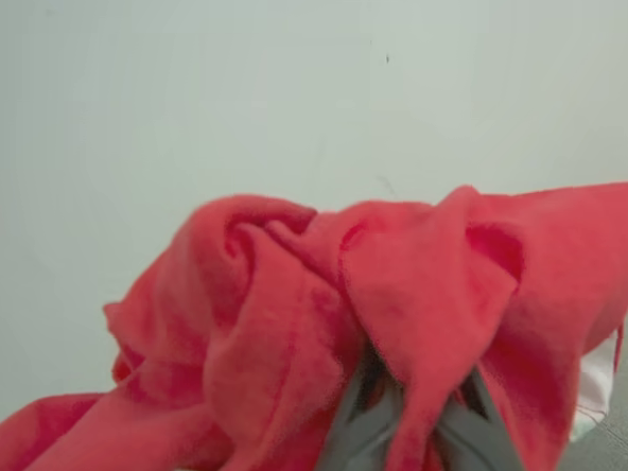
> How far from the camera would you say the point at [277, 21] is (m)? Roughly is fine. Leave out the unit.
0.61
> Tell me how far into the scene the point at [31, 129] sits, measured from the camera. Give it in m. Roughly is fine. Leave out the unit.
0.55
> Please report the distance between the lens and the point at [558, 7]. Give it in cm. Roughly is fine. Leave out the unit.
76
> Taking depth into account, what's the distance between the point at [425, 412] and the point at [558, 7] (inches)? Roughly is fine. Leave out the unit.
34
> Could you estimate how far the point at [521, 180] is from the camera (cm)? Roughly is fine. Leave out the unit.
86
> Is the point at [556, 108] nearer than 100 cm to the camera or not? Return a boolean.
true
